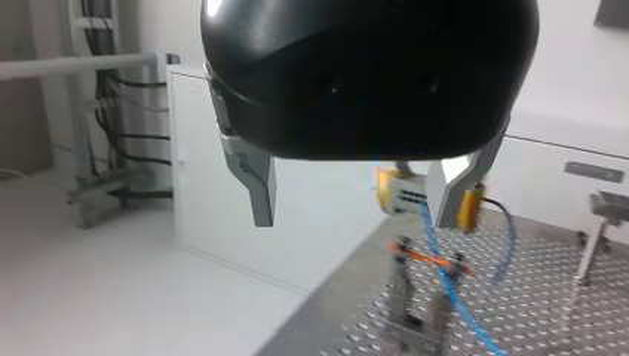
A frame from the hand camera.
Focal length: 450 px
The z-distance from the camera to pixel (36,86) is 228 centimetres.
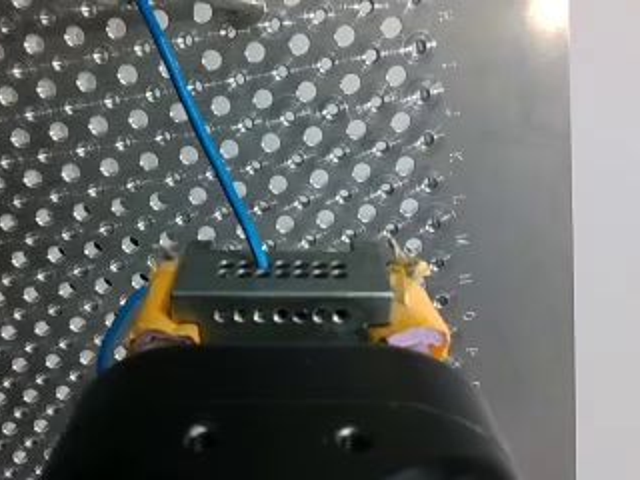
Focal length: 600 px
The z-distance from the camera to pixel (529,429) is 35 centimetres.
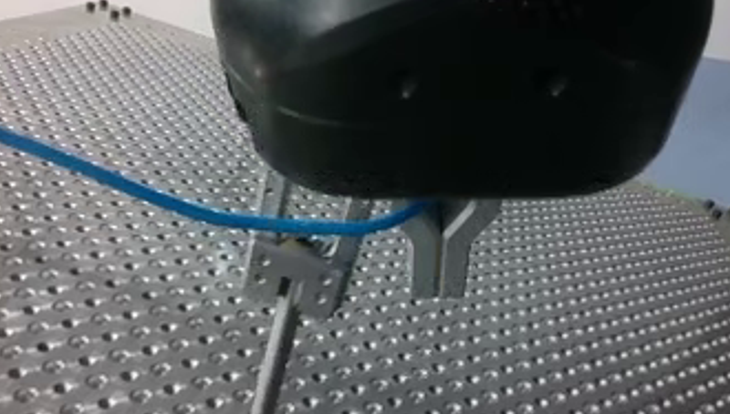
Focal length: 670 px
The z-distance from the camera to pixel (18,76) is 58 centimetres.
